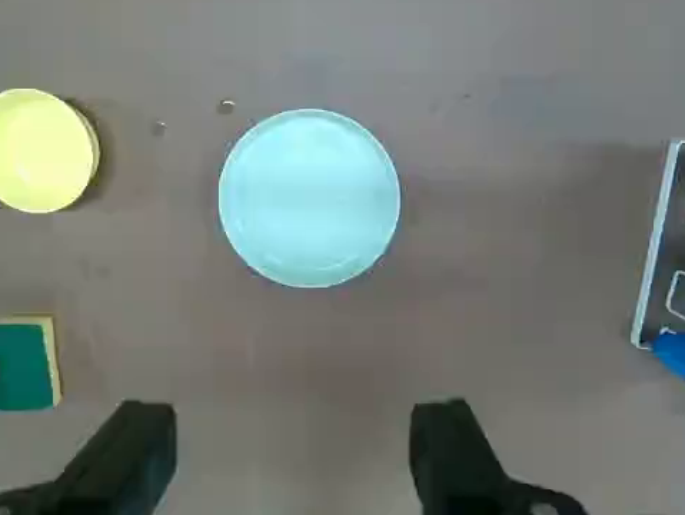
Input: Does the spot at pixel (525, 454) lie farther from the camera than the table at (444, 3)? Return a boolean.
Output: True
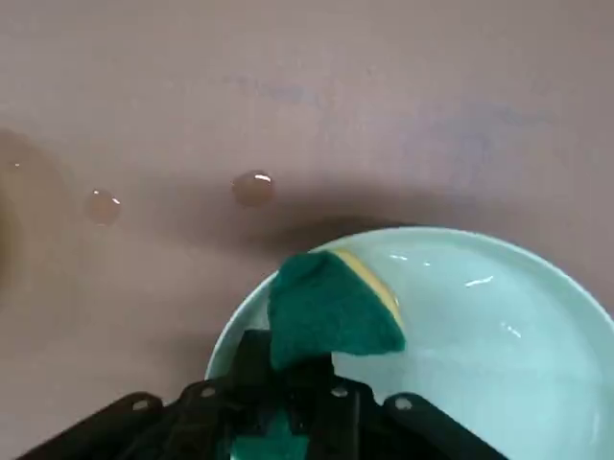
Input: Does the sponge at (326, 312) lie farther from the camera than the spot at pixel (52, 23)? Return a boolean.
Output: False
